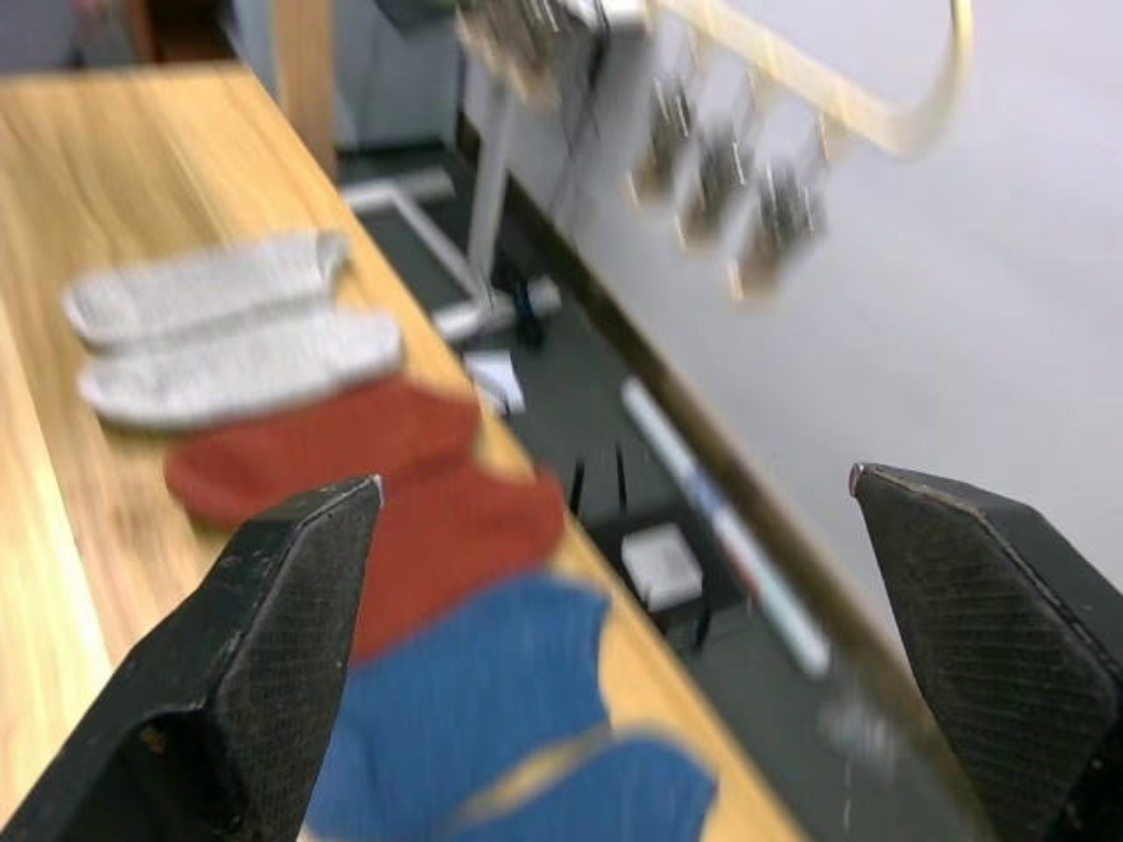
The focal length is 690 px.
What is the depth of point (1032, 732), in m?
0.066
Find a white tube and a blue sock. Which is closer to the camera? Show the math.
White tube: pixel (781, 606), depth ≈ 114.1 cm
Blue sock: pixel (497, 683), depth ≈ 32.8 cm
Comparison: 32.8 < 114.1
Closer to the camera: blue sock
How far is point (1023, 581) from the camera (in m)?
0.067
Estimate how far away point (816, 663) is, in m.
1.088
